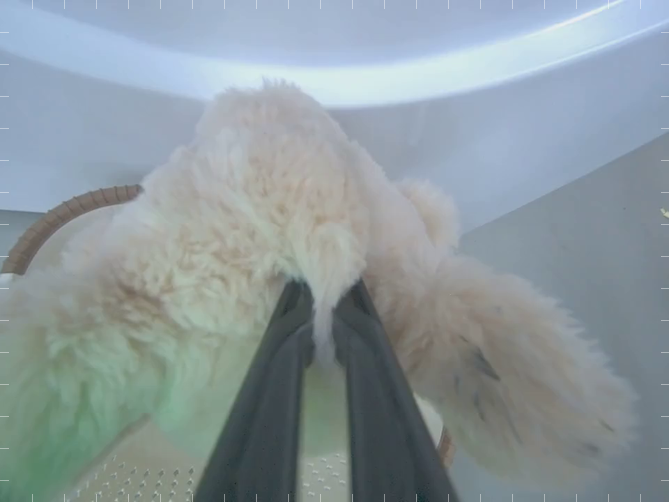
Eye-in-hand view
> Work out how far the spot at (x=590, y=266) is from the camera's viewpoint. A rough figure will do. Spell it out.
fifty-seven centimetres
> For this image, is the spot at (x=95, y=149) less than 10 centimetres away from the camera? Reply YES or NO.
NO
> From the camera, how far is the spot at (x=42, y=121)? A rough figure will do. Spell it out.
twenty centimetres
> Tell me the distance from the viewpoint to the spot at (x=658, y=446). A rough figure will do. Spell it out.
fifty centimetres
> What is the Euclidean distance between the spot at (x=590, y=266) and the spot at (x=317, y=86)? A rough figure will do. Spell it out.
sixty centimetres
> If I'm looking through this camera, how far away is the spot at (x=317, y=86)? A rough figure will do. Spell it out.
eighteen centimetres
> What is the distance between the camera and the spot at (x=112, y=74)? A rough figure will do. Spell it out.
seventeen centimetres
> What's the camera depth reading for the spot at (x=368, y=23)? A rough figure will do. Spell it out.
sixteen centimetres
